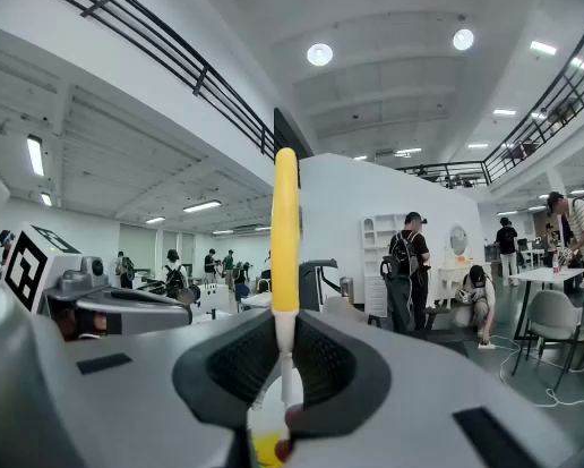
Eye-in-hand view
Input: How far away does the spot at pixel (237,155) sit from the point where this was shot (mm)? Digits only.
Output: 2042
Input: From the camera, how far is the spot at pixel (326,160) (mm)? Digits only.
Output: 3838
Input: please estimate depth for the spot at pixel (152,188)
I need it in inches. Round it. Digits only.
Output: 113
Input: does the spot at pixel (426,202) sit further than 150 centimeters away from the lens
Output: yes
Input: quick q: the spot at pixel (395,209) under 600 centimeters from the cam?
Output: yes
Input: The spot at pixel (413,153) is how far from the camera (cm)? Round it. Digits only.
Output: 646
